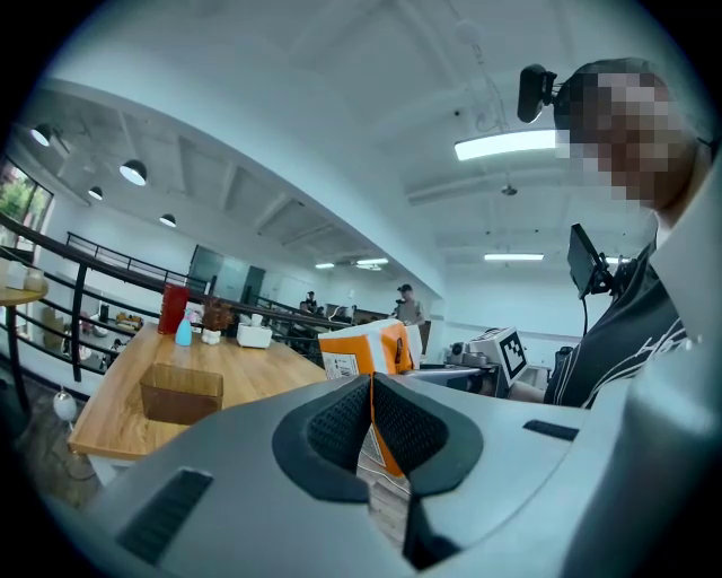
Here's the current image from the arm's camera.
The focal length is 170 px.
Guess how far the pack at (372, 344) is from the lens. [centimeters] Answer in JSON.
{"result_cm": 15.1}
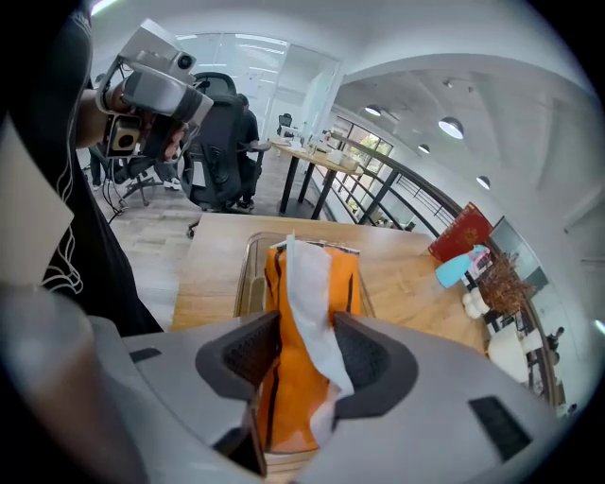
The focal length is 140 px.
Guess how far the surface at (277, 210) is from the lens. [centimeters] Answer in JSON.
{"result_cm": 170.2}
